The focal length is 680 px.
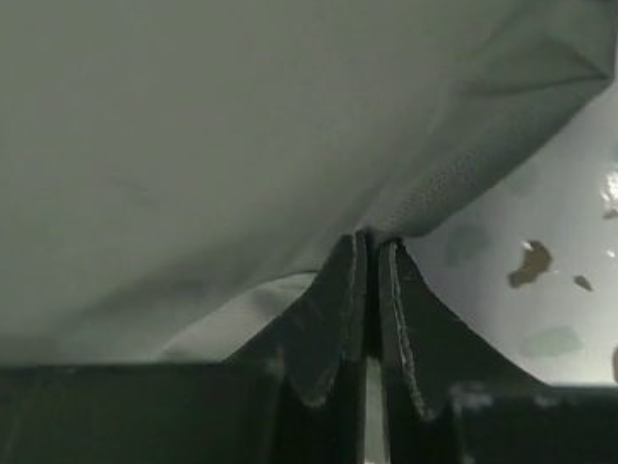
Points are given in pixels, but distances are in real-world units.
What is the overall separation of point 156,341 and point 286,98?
0.144 meters

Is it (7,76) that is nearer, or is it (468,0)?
(468,0)

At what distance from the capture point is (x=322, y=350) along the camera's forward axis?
0.086 meters

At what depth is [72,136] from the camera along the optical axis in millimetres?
292

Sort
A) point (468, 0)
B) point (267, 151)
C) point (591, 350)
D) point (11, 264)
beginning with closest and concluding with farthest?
1. point (468, 0)
2. point (591, 350)
3. point (267, 151)
4. point (11, 264)

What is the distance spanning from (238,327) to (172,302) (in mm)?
35

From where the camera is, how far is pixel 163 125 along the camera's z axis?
26.5 centimetres

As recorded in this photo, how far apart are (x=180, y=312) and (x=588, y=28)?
0.207m

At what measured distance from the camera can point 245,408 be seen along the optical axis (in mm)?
34

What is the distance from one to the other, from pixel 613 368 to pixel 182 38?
7.37 inches

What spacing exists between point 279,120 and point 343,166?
28mm

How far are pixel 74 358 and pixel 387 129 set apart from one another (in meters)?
0.218

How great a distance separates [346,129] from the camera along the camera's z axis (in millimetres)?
226

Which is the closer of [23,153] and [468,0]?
[468,0]

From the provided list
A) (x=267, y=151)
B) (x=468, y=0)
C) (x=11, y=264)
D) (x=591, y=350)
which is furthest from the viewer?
(x=11, y=264)

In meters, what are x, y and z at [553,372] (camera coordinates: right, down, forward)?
(0.083, 0.048, 0.226)

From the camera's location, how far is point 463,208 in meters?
0.214

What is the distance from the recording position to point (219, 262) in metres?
0.279

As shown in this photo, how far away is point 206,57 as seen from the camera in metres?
0.242

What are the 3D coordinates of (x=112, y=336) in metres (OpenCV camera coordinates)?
(-0.092, 0.048, 0.334)

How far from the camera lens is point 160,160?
27.3 cm

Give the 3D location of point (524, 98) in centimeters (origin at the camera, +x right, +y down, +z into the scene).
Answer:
(6.2, -3.8, 18.5)

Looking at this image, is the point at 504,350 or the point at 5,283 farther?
the point at 5,283
